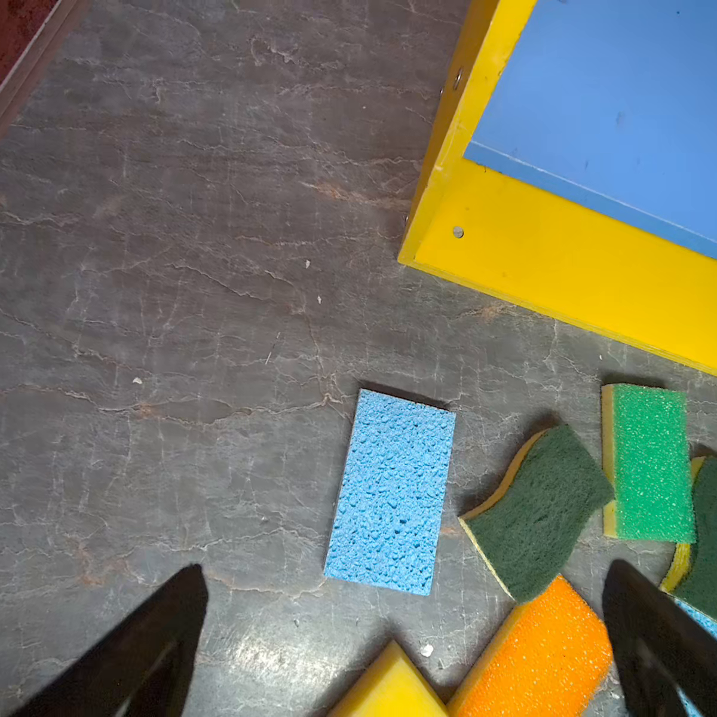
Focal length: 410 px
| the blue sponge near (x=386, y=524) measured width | 74 mm |
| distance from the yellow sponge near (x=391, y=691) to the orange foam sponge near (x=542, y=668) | 107 mm |
